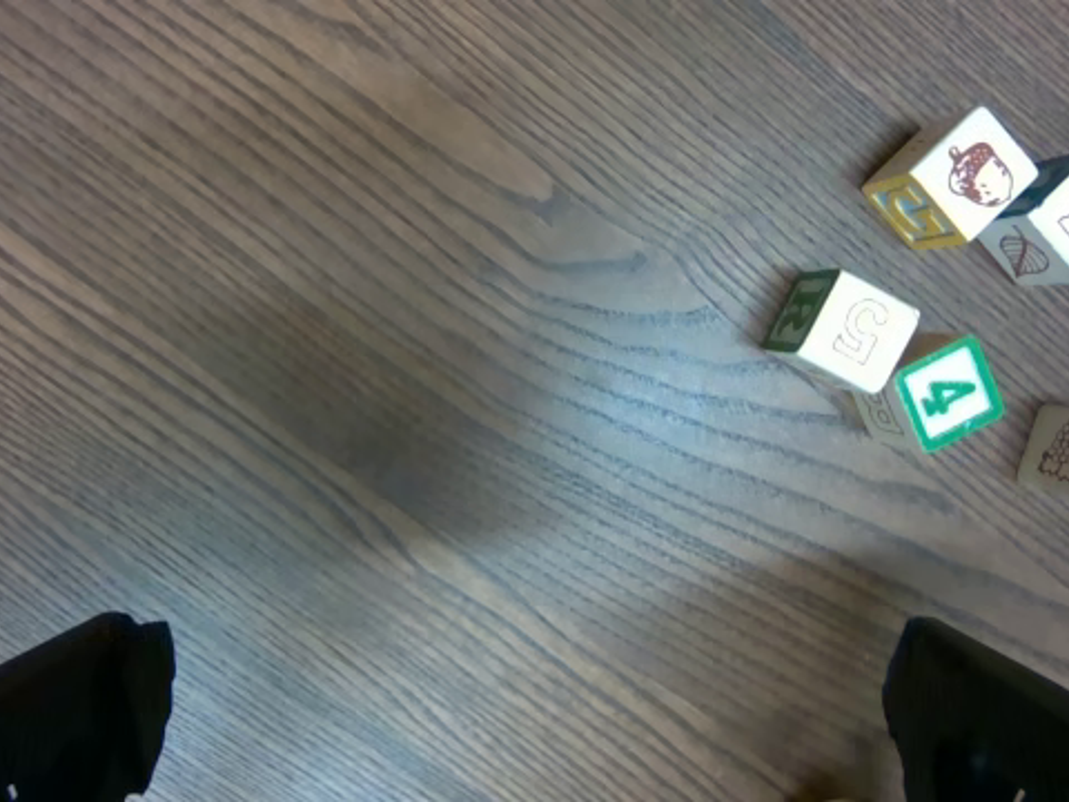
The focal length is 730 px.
- open gripper how much for the pale picture cube at (842,330)?
(A) 0.8 in
(B) 1.5 in
- (B) 1.5 in
